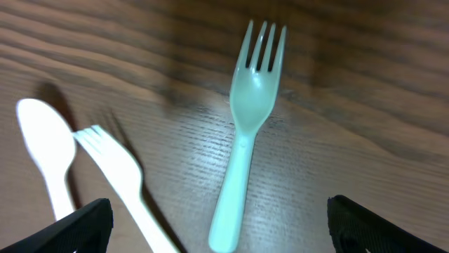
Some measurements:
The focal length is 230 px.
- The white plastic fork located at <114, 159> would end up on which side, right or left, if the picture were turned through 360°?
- Left.
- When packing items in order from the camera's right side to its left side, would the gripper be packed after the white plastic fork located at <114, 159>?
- No.
